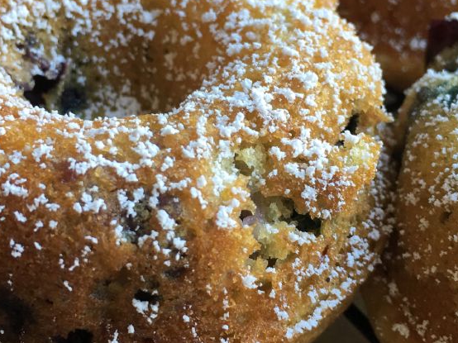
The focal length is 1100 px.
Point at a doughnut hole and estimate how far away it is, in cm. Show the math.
Pixel: (122, 57)
Edge pixels: (18, 85), (210, 30)
Span in pixels = √((210 - 18)² + (85 - 30)²) = 200 px
Real span ≈ 2.8 cm
Depth = focal length · real span / span in pixels = 1100 · 2.8 / 200 = 15.4 cm
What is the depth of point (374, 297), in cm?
14.6
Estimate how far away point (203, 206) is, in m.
0.128
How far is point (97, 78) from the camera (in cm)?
15.7
